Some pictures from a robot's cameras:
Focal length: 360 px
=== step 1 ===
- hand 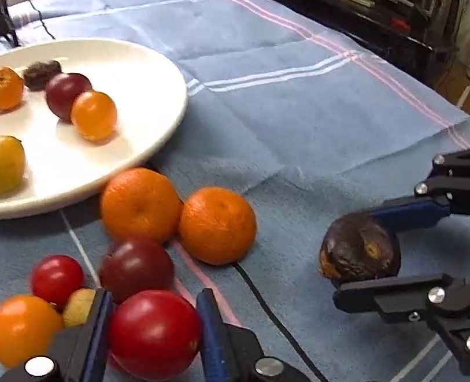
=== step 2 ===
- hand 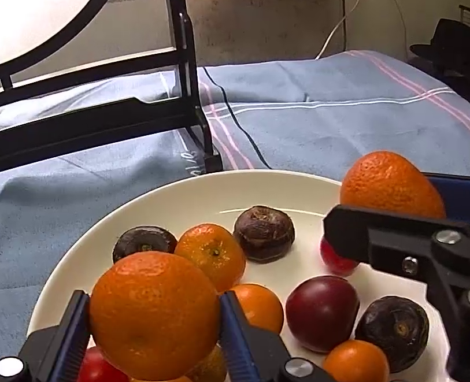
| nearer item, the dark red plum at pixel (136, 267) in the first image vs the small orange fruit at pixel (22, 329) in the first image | the small orange fruit |
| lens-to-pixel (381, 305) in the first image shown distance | 138 millimetres |
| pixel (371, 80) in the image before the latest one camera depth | 396 millimetres |
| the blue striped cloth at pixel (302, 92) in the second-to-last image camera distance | 363 millimetres |
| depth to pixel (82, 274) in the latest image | 198 millimetres |
